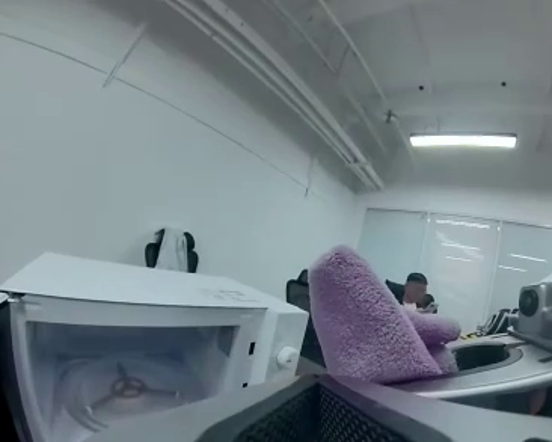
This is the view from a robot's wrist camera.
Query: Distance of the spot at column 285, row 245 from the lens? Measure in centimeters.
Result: 291
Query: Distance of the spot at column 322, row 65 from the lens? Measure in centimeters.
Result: 259
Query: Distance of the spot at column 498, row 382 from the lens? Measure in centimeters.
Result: 5
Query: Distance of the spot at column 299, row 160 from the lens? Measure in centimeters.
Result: 306
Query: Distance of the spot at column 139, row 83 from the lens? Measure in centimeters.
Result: 171
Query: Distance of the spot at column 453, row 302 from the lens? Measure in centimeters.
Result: 253
